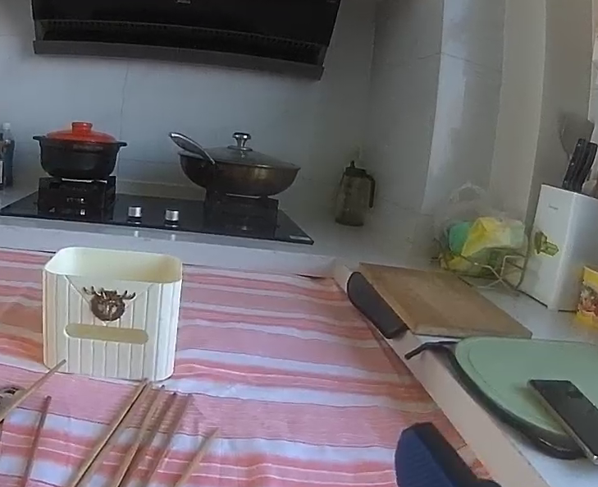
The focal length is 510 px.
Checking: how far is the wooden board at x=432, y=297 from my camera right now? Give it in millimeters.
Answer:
It's about 851 millimeters away.
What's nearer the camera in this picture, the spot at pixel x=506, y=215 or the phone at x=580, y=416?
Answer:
The phone at x=580, y=416, by the look of it.
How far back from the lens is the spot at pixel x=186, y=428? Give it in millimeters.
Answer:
It's 491 millimeters away.
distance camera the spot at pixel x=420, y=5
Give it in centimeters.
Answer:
It's 125.1 centimeters away.
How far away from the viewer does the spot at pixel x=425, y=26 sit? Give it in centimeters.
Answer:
Estimated at 122.7 centimeters.
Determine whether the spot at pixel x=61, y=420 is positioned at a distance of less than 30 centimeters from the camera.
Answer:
No.
